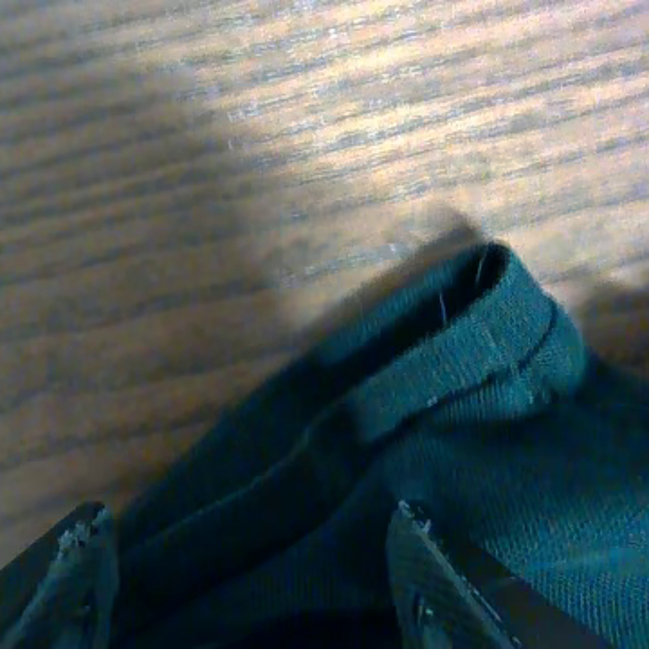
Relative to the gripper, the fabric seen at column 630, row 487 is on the right.
